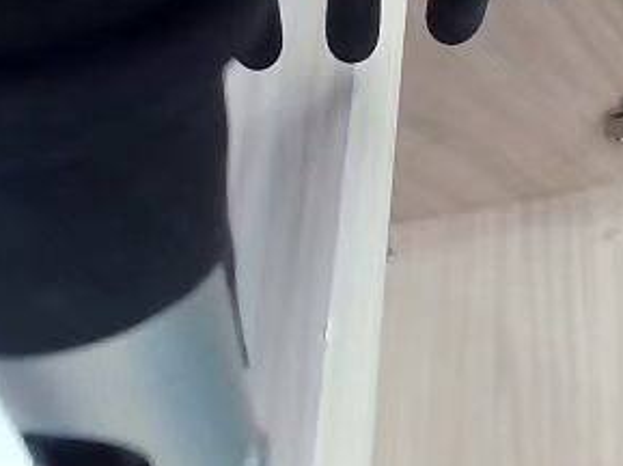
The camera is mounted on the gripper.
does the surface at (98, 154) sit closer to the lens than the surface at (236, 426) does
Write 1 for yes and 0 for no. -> 1
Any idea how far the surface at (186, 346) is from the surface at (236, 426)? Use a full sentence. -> The actual distance between the surface at (186, 346) and the surface at (236, 426) is close to 1.5cm.
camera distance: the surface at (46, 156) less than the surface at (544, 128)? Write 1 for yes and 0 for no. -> 1
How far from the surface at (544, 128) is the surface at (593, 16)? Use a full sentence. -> Between the surface at (593, 16) and the surface at (544, 128), the distance is 9.8cm.
